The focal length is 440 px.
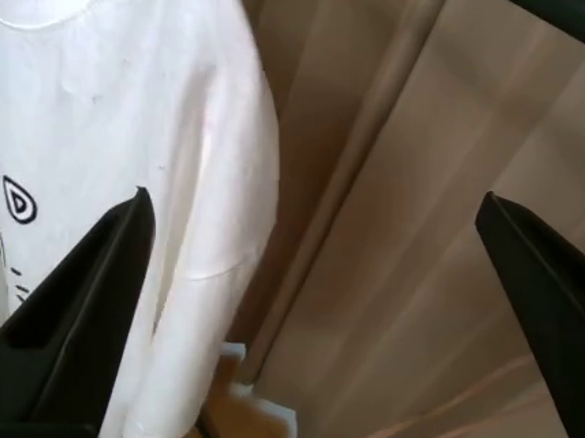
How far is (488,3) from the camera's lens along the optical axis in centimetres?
54.1

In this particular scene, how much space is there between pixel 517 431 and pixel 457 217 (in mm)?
352

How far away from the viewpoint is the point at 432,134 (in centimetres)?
65.4

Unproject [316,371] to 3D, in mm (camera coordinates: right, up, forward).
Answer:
(62, -389, 1101)

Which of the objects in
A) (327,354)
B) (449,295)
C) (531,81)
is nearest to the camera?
(531,81)

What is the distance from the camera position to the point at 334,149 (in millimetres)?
874

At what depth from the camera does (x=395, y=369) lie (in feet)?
2.860

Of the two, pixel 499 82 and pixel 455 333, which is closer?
pixel 499 82

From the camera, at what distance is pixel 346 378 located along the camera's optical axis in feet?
3.150

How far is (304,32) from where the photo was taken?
0.839m

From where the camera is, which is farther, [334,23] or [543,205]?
[334,23]

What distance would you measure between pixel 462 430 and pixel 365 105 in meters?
0.580

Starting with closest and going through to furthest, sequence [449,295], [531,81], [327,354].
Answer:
[531,81] < [449,295] < [327,354]

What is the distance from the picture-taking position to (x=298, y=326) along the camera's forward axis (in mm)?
1060

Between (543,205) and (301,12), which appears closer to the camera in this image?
(543,205)

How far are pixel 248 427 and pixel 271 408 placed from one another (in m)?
0.091

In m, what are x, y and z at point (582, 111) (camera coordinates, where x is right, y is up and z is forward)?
(0.325, 0.120, 0.492)

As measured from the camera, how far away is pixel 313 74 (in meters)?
0.826

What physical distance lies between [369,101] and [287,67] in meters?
0.245

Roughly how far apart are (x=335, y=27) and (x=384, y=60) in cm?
12.2

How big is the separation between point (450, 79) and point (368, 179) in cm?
20.7

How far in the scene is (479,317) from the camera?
70.6cm

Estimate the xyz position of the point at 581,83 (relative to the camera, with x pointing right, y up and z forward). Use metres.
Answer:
(0.317, 0.148, 0.484)
